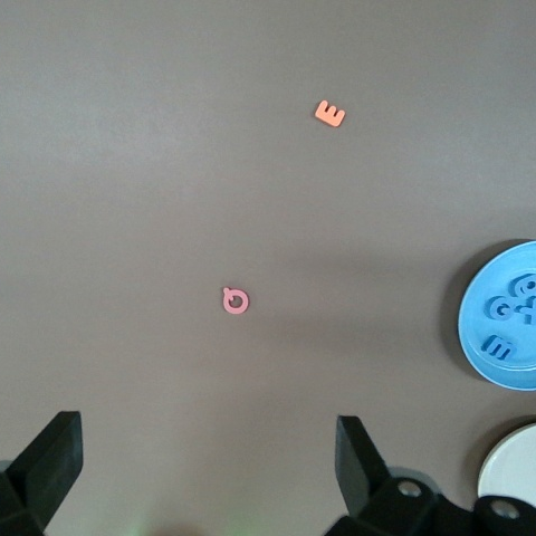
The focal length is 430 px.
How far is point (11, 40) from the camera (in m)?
0.511
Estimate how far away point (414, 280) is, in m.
0.559
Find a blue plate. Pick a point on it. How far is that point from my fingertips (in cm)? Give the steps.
Where the fingertips would meet: at (209, 436), depth ~ 16.4 cm
Blue plate: at (525, 312), depth ~ 55.3 cm
Forward = object depth - fingertip depth = 55.3 - 16.4 = 38.9 cm
Right of the fingertips ~ 38.2 cm
Down from the fingertips ~ -1.1 cm
Distance = sqrt(forward**2 + right**2 + down**2) = sqrt(38.9**2 + 38.2**2 + (-1.1)**2) = 54.5 cm
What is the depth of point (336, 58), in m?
0.508
